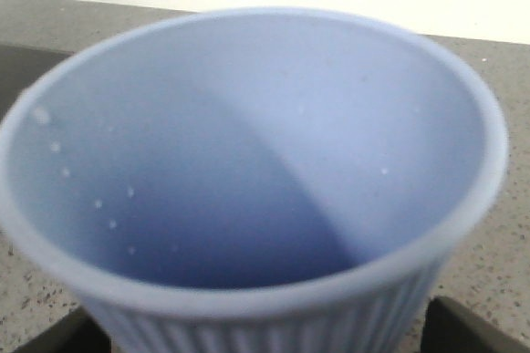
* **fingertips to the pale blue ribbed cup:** Left by 1 centimetre; up by 3 centimetres; forward by 2 centimetres.
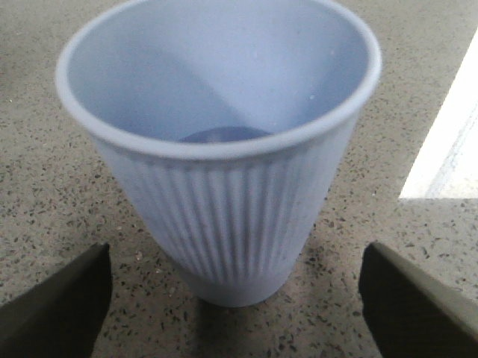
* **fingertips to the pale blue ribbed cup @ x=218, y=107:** Left by 1 centimetre; up by 4 centimetres; forward by 5 centimetres.
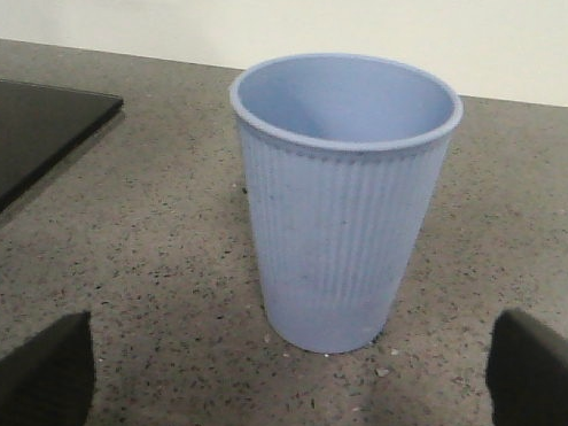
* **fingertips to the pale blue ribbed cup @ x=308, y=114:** Right by 0 centimetres; up by 2 centimetres; forward by 13 centimetres.
